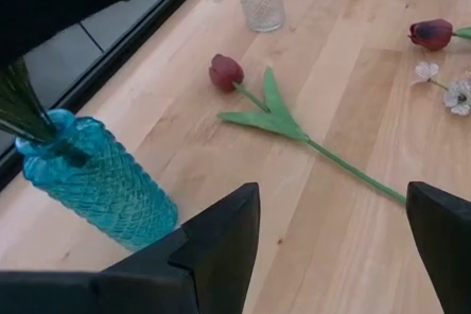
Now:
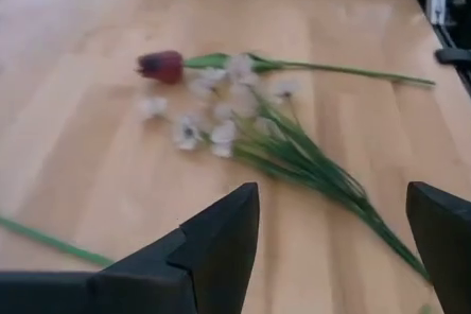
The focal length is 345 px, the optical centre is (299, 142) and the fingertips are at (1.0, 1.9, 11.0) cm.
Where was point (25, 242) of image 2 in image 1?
[333, 165]
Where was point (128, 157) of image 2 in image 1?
[404, 113]
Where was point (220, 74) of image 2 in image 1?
out of view
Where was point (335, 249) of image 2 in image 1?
out of view
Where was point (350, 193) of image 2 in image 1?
out of view
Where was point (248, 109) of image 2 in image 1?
out of view
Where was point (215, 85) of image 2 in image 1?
out of view
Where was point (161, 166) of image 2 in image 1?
[432, 125]
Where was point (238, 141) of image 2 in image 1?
out of view
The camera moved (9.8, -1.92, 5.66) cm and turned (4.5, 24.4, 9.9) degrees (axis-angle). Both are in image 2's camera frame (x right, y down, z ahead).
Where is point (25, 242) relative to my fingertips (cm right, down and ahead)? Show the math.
In image 1: (333, 165)
Lens distortion: small
Without the rotation = (333, 165) rotated by (-4.5, -24.4, -9.9) degrees = (188, 201)
Disparity in x = 188 - 25 = 163 px
Pixels from centre = 188 - 299 = -111 px
Depth = (focal length * move right - pixels from centre * move ahead) / disparity = (345 * 9.8 - (-111) * 5.66) / 163 = (3381 - (-628.26)) / 163 = 4009.26 / 163 = 24.6 cm
Right of the camera: about -19.8 cm
Down from the camera: about 7.2 cm
Offset = (right, down, depth) - fingertips = (-19.8, 7.2, 24.6) - (1.0, 1.9, 11.0) = (-20.8, 5.3, 13.6) cm
Is that point where the fingertips would close? no
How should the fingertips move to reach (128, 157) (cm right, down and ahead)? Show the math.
In image 1: (404, 113)
Lens distortion: small
Without the rotation = (404, 113) rotated by (-4.5, -24.4, -9.9) degrees = (250, 137)
Disparity in x = 250 - 128 = 122 px
Pixels from centre = 250 - 299 = -49 px
Depth = (focal length * move right - pixels from centre * move ahead) / disparity = (345 * 9.8 - (-49) * 5.66) / 122 = (3381 - (-277.34)) / 122 = 3658.34 / 122 = 30.0 cm
Right of the camera = (x - centre x) * depth / focal length = (128 - 299) * 30.0 / 345 = -14.9 cm
Down from the camera = (y - centre y) * depth / focal length = (157 - 142) * 30.0 / 345 = 1.3 cm
Offset = (right, down, depth) - fingertips = (-14.9, 1.3, 30.0) - (1.0, 1.9, 11.0) = (-15.9, -0.6, 19.0) cm
Is that point where the fingertips would close? no
